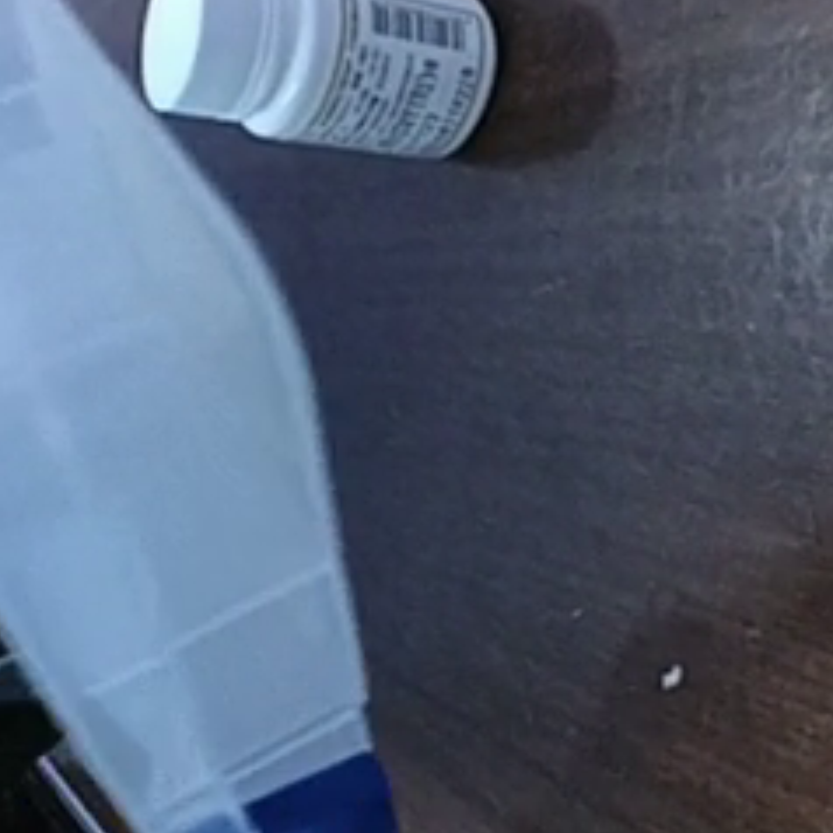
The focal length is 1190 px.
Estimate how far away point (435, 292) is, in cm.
23.3
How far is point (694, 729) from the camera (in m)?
0.177
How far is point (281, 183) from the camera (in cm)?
28.7
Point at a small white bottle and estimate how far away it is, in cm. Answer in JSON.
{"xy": [292, 47], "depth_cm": 19.2}
